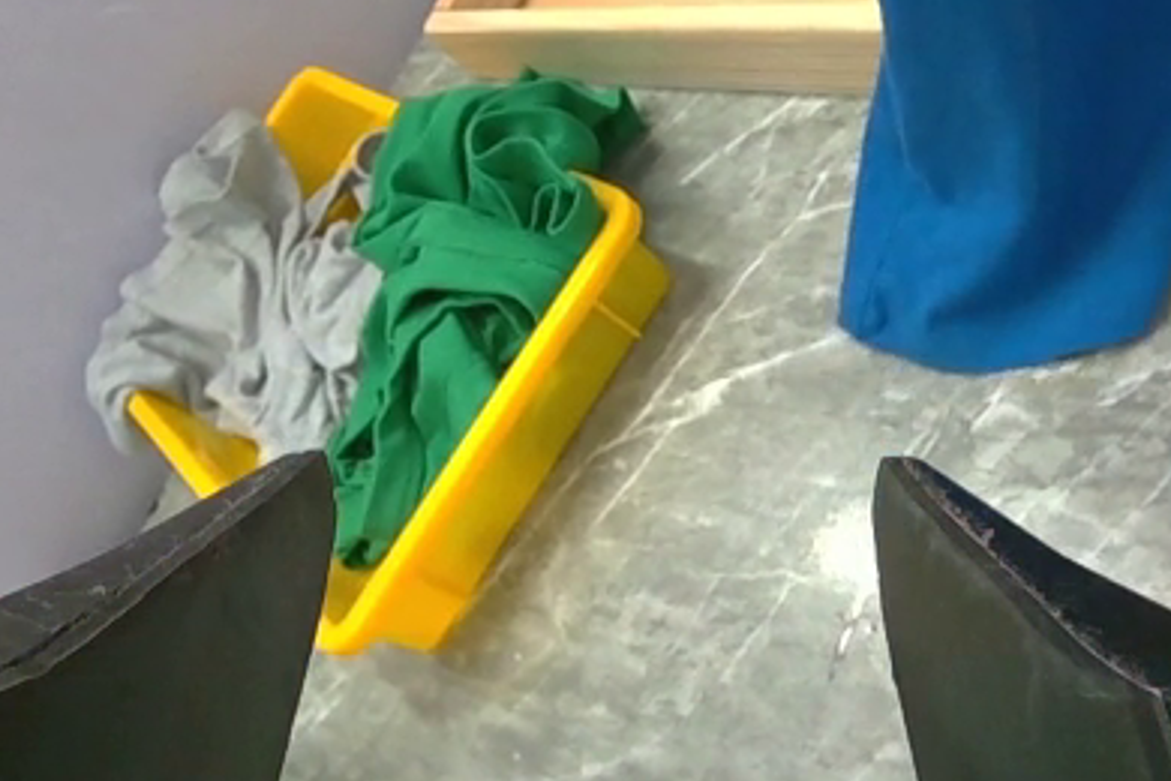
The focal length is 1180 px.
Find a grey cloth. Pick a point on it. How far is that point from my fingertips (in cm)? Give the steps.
Where the fingertips would meet: pixel (595, 482), depth ≈ 14.9 cm
Grey cloth: pixel (238, 325), depth ≈ 74.1 cm
Forward = object depth − fingertip depth = 74.1 − 14.9 = 59.2 cm
Right of the fingertips ≈ -24.5 cm
Down from the fingertips ≈ -2.5 cm
Distance = √(forward² + right² + down²) = √(59.2² + (-24.5)² + (-2.5)²) = 64.1 cm
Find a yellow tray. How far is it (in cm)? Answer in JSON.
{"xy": [424, 584], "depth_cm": 54.3}
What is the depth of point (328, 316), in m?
0.688
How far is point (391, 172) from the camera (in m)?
0.626
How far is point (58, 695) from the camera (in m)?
0.081
